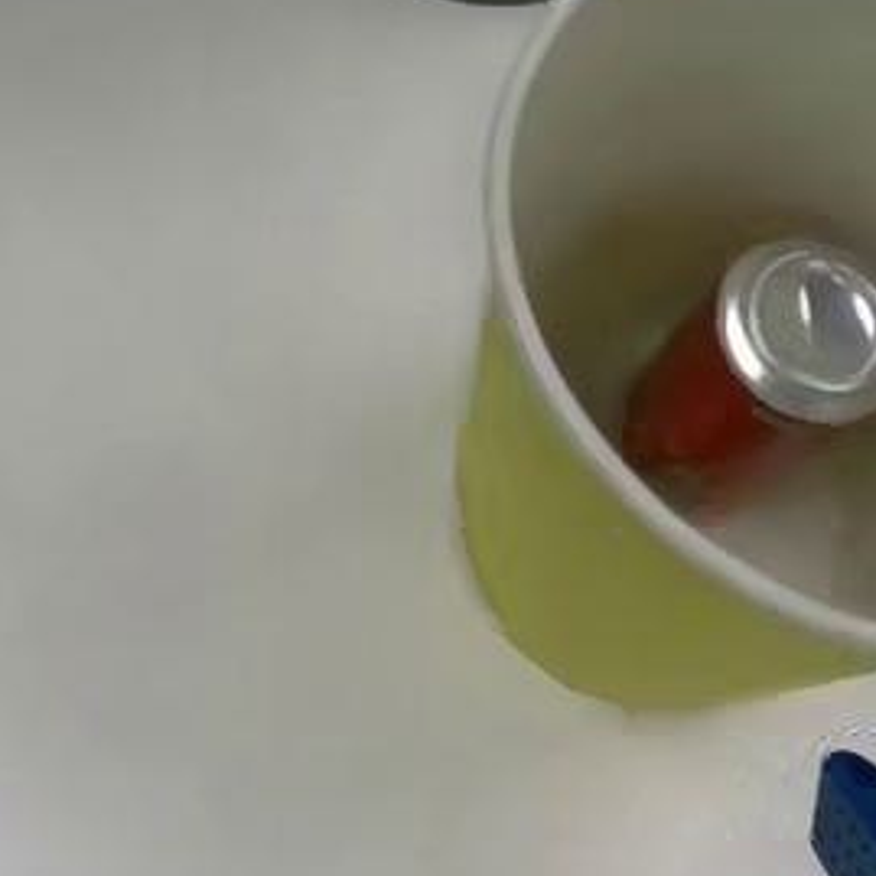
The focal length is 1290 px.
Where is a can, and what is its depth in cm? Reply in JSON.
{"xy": [776, 353], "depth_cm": 44.5}
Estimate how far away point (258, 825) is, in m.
0.460
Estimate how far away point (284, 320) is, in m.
0.536
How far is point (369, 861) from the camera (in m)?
0.459
